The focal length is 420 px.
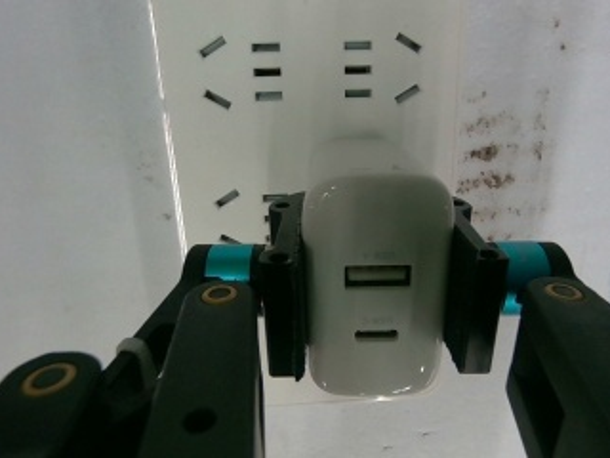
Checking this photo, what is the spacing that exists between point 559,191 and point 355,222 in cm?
11.4

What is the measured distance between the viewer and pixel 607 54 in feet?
0.464

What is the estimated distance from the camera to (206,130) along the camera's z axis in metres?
0.119

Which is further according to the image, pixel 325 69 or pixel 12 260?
pixel 12 260

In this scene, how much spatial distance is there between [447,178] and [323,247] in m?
0.057

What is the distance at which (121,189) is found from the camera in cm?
15.2

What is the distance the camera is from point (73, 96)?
142 millimetres

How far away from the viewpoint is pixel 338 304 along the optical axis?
91mm

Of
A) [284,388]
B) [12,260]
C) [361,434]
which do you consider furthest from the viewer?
[361,434]

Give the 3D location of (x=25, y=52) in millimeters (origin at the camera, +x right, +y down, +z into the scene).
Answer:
(-91, -57, 138)

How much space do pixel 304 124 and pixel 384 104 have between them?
0.078ft

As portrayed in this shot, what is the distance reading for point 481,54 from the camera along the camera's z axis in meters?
0.141

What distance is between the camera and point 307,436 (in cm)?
18.6

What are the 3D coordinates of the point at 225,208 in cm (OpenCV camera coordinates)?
(-2.4, -0.6, 12.6)

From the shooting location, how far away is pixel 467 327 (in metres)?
0.083

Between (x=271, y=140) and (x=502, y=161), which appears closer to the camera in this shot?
(x=271, y=140)

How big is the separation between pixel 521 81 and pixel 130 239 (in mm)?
154

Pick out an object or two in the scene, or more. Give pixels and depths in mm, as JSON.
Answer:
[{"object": "white charger", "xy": [378, 294], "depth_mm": 90}]
